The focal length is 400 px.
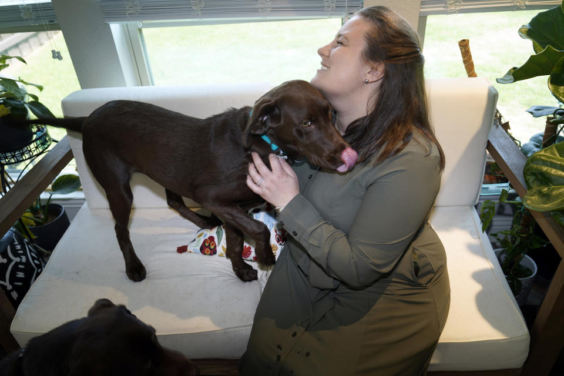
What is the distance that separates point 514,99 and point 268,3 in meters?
1.93

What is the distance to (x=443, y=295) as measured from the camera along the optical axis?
1535mm

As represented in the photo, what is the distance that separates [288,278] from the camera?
1.61 metres

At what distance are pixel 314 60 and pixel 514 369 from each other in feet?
7.14

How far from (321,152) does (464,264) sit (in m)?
1.06

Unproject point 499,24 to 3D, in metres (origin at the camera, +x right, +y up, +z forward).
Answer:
(1.43, 1.08, 2.65)

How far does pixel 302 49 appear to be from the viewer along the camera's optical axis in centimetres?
280

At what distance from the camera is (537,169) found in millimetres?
1422

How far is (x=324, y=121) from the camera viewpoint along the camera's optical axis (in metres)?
1.39

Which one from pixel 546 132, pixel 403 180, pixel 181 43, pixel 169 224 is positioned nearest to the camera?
pixel 403 180

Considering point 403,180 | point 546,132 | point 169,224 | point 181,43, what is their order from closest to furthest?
point 403,180 < point 546,132 < point 169,224 < point 181,43

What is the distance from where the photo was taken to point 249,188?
1.53m

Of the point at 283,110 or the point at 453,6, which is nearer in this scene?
the point at 283,110

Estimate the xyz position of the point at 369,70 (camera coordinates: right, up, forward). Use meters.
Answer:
(0.30, 0.40, 1.36)

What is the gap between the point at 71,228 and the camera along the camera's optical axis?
2.31 meters

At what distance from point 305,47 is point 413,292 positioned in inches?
75.4

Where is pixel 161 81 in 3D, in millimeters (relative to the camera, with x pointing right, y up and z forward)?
(-881, 778, 2926)

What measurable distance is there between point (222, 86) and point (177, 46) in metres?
0.88

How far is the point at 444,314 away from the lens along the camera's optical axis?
1.54 metres

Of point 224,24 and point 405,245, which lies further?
point 224,24

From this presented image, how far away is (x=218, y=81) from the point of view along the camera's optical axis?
293cm

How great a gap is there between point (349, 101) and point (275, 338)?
91 centimetres
